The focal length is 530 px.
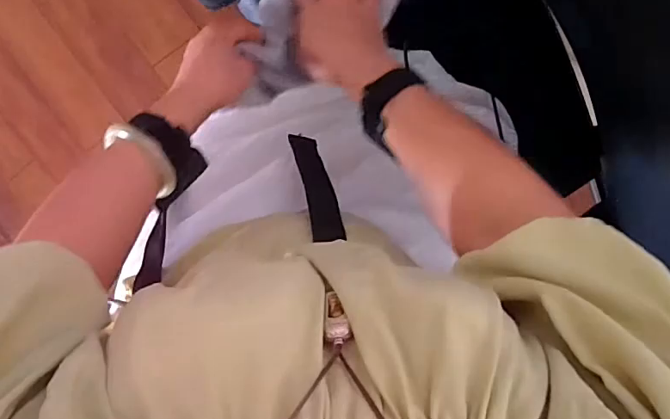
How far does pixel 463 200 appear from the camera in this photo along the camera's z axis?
14.33 inches

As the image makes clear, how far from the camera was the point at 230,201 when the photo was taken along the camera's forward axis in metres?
0.558

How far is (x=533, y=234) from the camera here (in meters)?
0.277

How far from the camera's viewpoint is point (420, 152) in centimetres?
39.0

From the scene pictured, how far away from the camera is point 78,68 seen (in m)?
1.117

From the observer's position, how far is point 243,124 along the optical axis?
0.692 m

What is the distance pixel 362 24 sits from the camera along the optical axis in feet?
1.626

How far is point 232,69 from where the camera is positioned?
0.467 m

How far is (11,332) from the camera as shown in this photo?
0.683 ft
